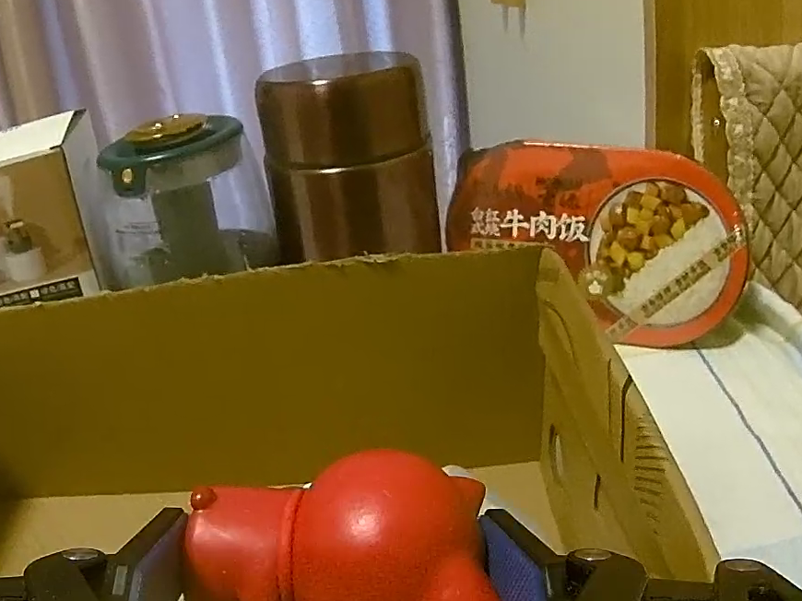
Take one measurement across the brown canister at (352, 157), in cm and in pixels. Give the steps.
Real span ~ 10.7 cm
Edges: (266, 170), (431, 147)
Span in the image = sqrt((431 - 266)**2 + (170 - 147)**2) = 167 px
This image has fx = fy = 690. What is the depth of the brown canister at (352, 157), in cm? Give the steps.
Depth = focal length * real span / span in the image = 690 * 10.7 / 167 = 44.2 cm
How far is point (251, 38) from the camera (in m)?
1.19
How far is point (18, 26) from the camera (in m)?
1.09
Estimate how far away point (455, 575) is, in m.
0.12
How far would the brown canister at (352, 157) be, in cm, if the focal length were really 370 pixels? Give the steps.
Depth = focal length * real span / span in the image = 370 * 10.7 / 167 = 23.7 cm
